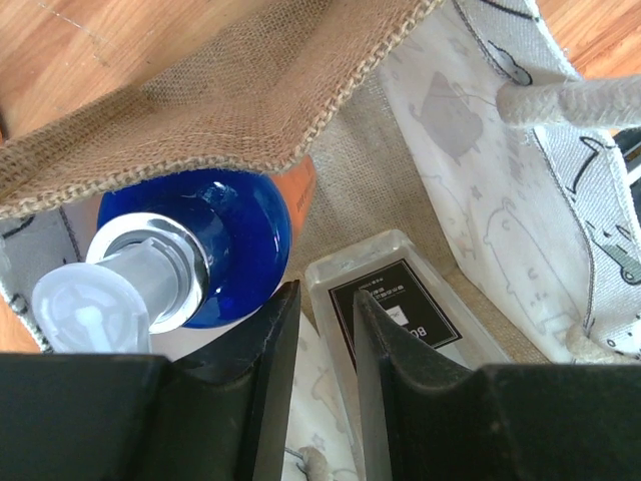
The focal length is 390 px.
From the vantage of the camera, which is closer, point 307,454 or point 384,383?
point 384,383

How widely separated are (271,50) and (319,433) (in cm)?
19.8

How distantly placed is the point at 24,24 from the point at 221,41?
92 millimetres

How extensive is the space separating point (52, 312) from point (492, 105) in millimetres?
143

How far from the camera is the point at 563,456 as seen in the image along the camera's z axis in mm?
29

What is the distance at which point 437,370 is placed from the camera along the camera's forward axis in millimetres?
73

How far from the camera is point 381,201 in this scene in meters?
0.26

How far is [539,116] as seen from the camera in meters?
0.09

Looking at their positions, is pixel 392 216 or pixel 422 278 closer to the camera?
pixel 422 278

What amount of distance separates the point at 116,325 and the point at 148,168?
0.126 feet

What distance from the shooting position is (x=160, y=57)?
20.3 cm

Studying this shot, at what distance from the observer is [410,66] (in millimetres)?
176

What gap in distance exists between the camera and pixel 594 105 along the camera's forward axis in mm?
79

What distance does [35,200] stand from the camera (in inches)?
3.25

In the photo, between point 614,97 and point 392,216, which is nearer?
point 614,97

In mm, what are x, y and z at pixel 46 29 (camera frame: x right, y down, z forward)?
(-137, -105, 189)

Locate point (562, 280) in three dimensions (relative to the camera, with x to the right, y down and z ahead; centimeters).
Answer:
(10.0, 1.5, 16.4)
